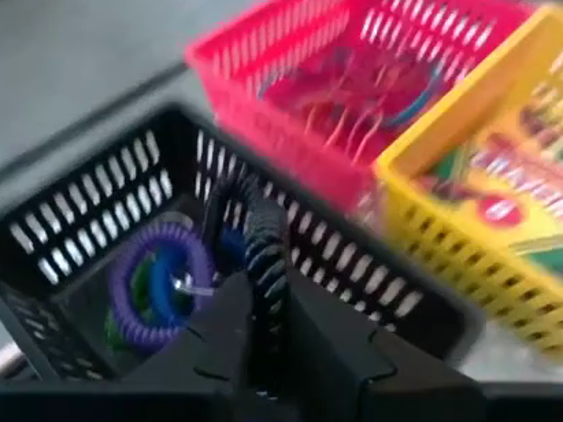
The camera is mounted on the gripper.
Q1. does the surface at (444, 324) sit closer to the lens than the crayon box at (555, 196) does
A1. Yes

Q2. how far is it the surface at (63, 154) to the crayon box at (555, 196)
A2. Somewhere around 163.4 cm.

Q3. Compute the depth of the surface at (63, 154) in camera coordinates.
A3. Its depth is about 154.0 cm.

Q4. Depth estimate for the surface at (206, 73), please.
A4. 20.9 cm.

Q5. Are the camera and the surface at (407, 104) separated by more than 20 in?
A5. No

